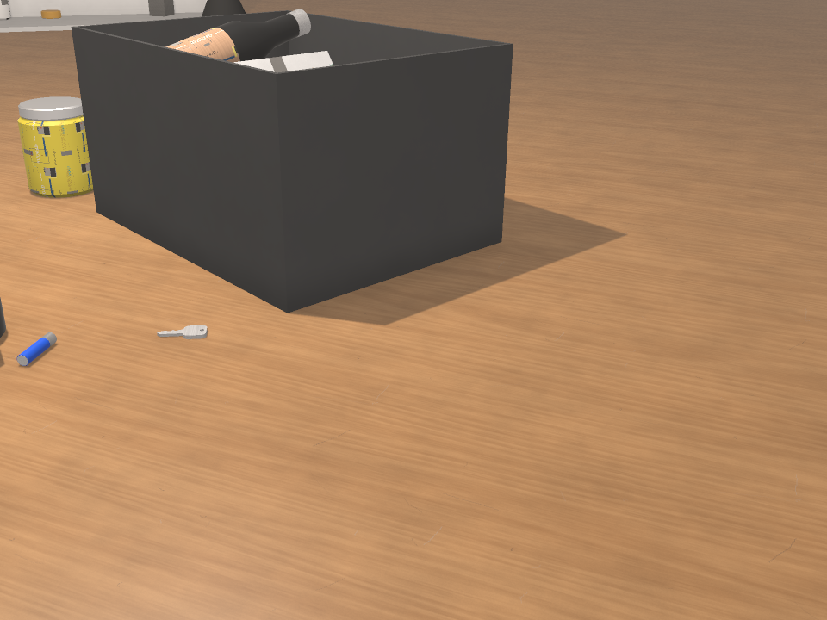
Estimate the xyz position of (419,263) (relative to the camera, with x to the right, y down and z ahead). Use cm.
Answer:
(0.6, -4.9, 94.5)

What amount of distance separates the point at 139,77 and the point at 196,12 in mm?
2272

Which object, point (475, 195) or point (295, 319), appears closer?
point (295, 319)

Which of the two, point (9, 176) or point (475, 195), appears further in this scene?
point (9, 176)

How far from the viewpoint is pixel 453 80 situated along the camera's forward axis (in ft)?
2.940

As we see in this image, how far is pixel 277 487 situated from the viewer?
59.0 cm

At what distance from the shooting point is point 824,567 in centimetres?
52.5

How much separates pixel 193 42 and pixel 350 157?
0.967 ft

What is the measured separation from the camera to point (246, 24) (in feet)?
3.410

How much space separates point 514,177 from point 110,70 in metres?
0.565

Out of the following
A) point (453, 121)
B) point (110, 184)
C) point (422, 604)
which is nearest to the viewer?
point (422, 604)

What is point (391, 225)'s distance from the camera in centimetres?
89.9

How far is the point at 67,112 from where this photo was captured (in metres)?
1.123

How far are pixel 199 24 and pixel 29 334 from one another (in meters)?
0.503

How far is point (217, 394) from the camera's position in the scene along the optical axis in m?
0.700

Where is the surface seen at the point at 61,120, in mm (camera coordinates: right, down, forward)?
(-440, -236, 1122)

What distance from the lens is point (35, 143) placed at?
112.5 centimetres
